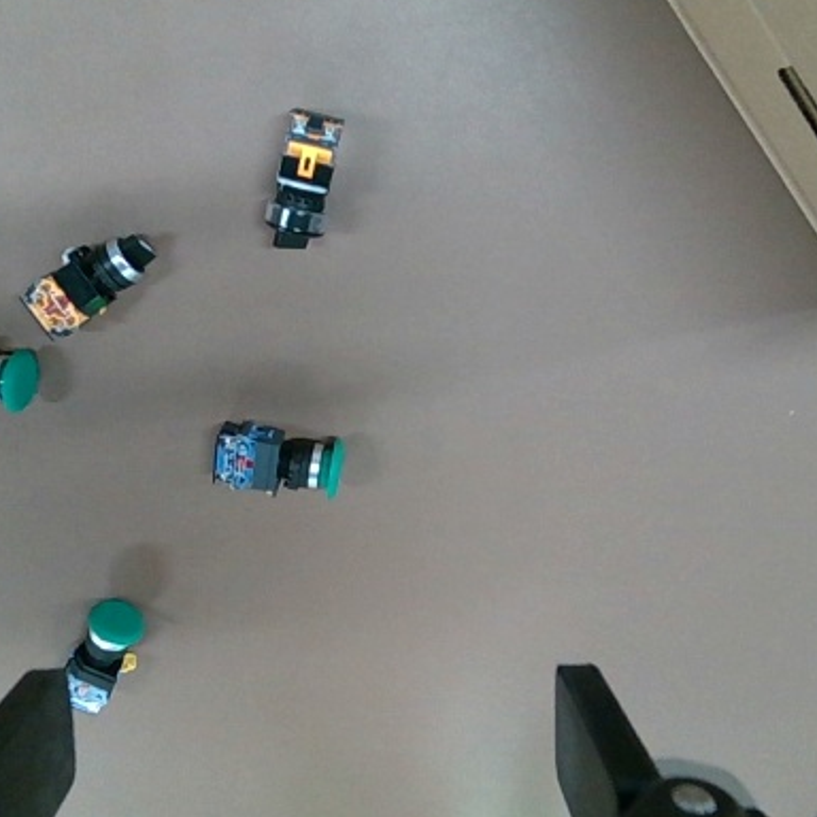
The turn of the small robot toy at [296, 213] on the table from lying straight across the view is 77°.
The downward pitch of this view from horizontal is 69°.
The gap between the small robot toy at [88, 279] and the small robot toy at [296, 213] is 0.07 m.
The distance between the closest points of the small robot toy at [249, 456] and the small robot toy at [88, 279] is 0.10 m.
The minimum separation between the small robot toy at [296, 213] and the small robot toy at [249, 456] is 0.11 m.
